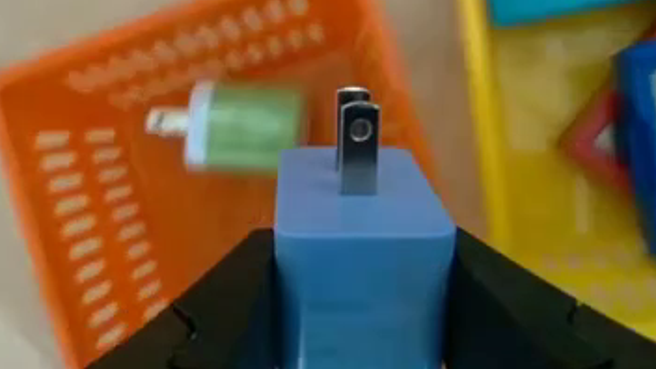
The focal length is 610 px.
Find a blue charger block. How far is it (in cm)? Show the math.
Location: (364, 246)
Edge pixels: (284, 319), (442, 319)
Apparent size = 442 - 284 = 158 px
Physical size ≈ 2.4 cm
Depth = focal length × physical size / apparent size = 610 × 2.4 / 158 = 9.3 cm
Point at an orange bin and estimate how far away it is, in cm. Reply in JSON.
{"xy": [131, 220], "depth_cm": 21.4}
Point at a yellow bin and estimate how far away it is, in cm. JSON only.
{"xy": [561, 220], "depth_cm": 20.0}
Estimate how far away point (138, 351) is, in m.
0.064
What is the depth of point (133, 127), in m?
0.224
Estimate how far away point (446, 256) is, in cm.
8.9
